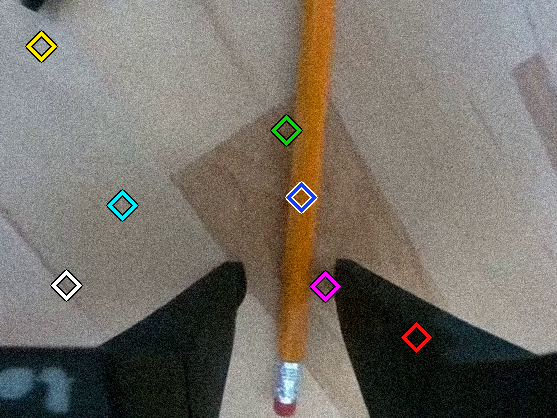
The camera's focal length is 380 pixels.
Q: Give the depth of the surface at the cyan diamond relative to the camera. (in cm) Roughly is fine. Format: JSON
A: {"answer_cm": 9}
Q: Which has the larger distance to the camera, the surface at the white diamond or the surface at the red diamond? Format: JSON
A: {"answer": "surface at the white diamond"}
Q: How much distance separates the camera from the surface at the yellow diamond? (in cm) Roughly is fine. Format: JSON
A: {"answer_cm": 8}
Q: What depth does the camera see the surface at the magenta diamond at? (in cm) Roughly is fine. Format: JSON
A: {"answer_cm": 10}
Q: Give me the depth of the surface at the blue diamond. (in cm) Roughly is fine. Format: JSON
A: {"answer_cm": 9}
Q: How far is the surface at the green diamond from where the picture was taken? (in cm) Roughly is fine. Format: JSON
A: {"answer_cm": 9}
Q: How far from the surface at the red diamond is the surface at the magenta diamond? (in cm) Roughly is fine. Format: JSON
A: {"answer_cm": 4}
